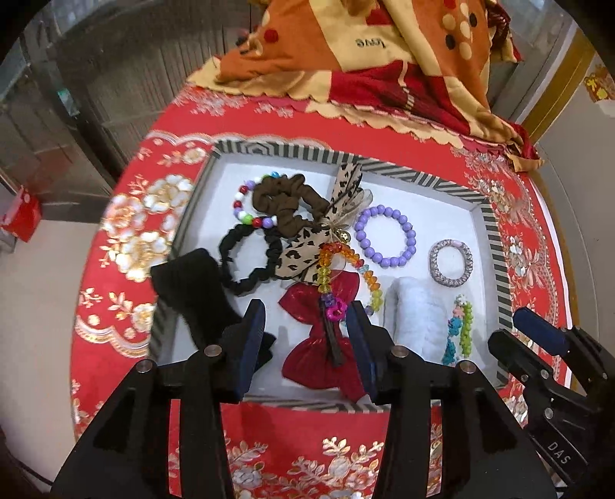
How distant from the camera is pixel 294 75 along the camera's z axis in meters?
0.305

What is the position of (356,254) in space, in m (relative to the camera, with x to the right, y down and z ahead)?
(0.047, 0.003, 0.209)

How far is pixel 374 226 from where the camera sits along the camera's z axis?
0.767ft

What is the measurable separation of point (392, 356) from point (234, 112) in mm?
357

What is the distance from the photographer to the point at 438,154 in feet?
0.991

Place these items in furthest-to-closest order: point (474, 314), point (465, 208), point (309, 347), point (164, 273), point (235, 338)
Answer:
point (465, 208), point (474, 314), point (309, 347), point (164, 273), point (235, 338)

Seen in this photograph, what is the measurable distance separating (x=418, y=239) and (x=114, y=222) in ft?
1.113

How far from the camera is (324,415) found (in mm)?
164

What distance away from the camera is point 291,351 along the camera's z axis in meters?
0.176

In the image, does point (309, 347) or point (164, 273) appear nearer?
point (164, 273)

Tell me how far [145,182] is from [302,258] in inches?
8.65

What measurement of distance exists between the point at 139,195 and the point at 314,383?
27.1 cm

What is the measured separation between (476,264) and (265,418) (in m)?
0.277

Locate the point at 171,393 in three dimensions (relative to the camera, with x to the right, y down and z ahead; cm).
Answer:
(-4.8, 5.1, 6.4)

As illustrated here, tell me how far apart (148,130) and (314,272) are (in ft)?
3.080

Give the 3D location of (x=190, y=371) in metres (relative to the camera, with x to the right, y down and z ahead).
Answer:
(-0.038, 0.040, 0.065)

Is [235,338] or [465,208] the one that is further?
[465,208]

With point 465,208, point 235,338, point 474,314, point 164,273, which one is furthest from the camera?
point 465,208

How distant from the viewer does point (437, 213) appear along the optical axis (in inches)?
9.80

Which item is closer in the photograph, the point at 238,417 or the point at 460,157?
the point at 238,417

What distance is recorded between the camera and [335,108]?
0.308 metres

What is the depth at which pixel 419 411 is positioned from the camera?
0.164 feet

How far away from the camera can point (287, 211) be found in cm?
20.3
